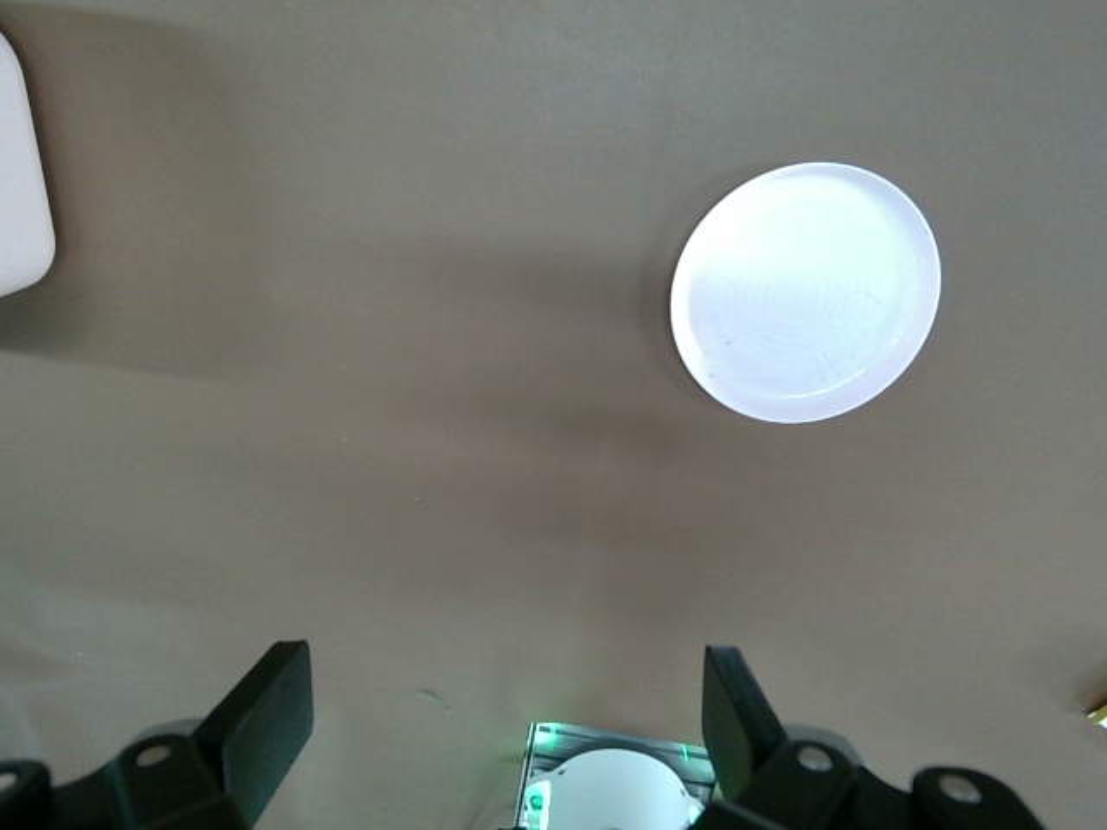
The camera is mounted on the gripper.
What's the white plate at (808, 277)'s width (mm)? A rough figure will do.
185
